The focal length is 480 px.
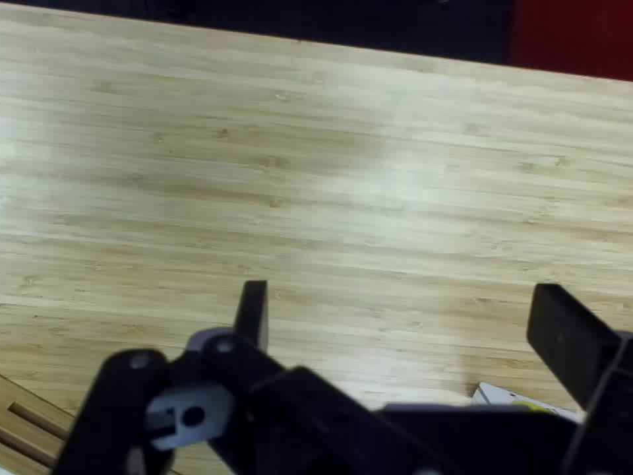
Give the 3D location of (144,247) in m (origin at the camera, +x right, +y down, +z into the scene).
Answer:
(-0.119, 0.007, 0.332)

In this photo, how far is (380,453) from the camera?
0.241 ft

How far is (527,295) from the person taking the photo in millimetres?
353

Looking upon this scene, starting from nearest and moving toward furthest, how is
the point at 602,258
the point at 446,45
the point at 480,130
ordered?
the point at 480,130, the point at 602,258, the point at 446,45

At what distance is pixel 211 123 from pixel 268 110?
0.04 metres

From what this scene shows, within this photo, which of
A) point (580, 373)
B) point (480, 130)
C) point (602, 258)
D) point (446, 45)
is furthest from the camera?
point (446, 45)

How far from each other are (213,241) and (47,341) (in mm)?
148

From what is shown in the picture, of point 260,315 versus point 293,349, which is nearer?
point 260,315

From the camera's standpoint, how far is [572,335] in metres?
0.14

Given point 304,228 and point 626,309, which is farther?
point 626,309

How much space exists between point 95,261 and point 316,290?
0.510 ft

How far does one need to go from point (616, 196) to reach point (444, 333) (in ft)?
0.49

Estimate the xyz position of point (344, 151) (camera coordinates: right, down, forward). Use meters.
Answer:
(0.018, -0.056, 0.317)

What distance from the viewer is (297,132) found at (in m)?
0.31

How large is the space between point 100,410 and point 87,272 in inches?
10.76

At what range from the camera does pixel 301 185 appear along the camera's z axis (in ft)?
1.06

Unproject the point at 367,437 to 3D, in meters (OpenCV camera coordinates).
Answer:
(0.008, 0.032, 0.078)

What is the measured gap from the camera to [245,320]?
0.13 m

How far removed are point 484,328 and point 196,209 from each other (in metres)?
0.23

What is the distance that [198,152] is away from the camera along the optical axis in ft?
1.03

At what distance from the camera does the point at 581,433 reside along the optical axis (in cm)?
7.9

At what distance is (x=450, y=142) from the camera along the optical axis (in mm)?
317

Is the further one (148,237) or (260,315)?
(148,237)
